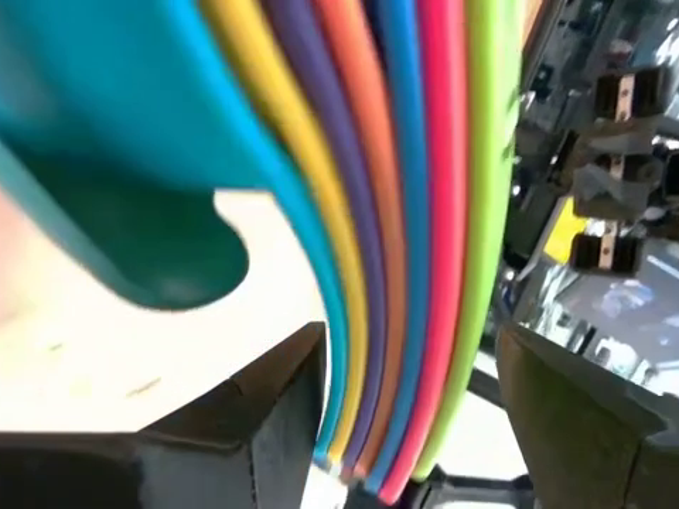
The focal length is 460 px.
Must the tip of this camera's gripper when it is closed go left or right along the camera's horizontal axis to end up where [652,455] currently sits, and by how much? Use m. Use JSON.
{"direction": "right", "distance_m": 0.021}

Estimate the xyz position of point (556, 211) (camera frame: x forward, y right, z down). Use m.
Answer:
(0.980, 0.480, -0.095)

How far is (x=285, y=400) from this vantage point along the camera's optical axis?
71 mm

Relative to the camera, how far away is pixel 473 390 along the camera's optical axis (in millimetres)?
712

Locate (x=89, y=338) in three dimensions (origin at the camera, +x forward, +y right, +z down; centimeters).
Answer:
(17.2, -9.1, 3.1)

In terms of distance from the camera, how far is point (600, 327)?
4.018 feet

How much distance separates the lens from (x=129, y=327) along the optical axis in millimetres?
190

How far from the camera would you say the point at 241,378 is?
2.97 inches

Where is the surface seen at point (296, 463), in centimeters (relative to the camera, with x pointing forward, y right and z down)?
(7.9, -0.7, 3.6)

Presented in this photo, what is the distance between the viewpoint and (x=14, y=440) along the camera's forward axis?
37mm

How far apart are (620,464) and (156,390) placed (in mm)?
216

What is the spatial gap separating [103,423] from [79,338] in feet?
0.184

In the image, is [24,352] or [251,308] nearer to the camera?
[24,352]

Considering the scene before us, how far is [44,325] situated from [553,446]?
152 mm

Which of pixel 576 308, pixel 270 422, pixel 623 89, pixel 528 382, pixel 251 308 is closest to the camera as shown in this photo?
pixel 270 422

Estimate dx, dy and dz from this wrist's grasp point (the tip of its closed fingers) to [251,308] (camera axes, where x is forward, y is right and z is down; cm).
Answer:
(17.9, -7.1, 1.4)

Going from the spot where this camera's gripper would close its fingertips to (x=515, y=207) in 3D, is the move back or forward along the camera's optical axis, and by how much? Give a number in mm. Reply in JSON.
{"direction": "forward", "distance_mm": 908}

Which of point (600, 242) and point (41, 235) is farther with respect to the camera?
point (600, 242)

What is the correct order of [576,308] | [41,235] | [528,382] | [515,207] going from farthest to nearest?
[576,308] > [515,207] > [41,235] > [528,382]

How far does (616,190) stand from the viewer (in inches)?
15.37

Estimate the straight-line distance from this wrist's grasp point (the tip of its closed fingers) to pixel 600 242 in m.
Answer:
0.370

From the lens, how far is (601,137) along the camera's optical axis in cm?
39.4

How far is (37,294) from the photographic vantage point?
0.473 feet

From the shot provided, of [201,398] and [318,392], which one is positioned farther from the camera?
[318,392]

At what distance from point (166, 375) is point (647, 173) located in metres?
0.409

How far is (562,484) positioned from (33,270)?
14.7 centimetres

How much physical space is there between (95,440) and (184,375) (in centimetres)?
22.6
